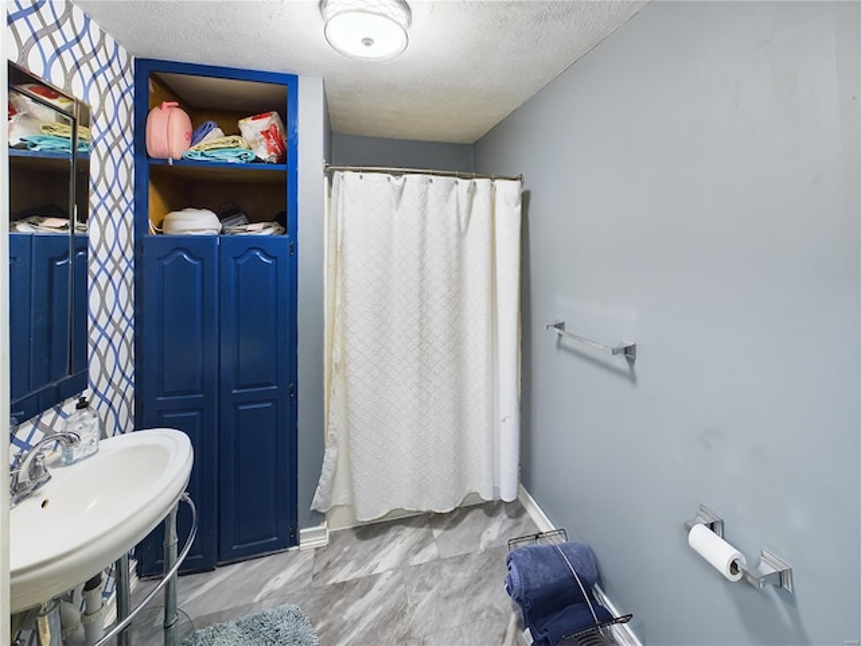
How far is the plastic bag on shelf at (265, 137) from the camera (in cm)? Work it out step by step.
Opposite edges: (267, 111), (267, 162)
Physical size ≈ 24.8 cm
Apparent size = 162 − 111 = 51 px
Focal length ≈ 390 px
Distance = focal length × physical size / apparent size = 390 × 24.8 / 51 = 189.6 cm
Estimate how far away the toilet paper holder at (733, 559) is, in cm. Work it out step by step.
Opposite edges: (688, 522), (792, 593)
Physical size ≈ 31.8 cm
Apparent size = √((792 − 688)² + (593 − 522)²) = 126 px
Distance = focal length × physical size / apparent size = 390 × 31.8 / 126 = 98.4 cm
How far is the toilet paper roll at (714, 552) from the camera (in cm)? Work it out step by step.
Opposite edges: (690, 528), (744, 574)
Physical size ≈ 18.8 cm
Apparent size = √((744 − 690)² + (574 − 528)²) = 71 px
Distance = focal length × physical size / apparent size = 390 × 18.8 / 71 = 103.3 cm
